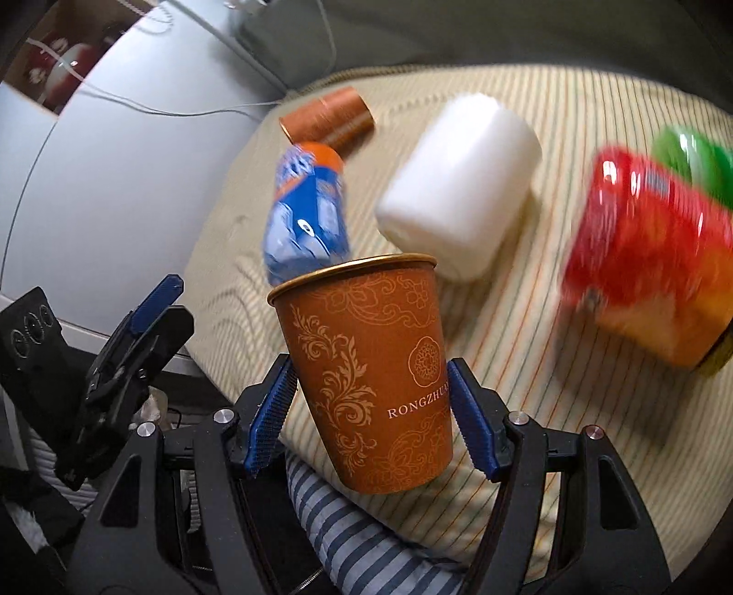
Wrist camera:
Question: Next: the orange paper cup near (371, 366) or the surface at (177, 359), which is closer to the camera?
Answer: the orange paper cup near (371, 366)

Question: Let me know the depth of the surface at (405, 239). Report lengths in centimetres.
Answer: 13.9 cm

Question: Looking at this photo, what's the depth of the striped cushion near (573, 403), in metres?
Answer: 0.111 m

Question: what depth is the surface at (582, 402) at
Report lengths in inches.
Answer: 4.3 in

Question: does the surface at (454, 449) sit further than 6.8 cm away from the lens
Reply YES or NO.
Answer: YES

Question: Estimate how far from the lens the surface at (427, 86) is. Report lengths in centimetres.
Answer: 25.4 cm

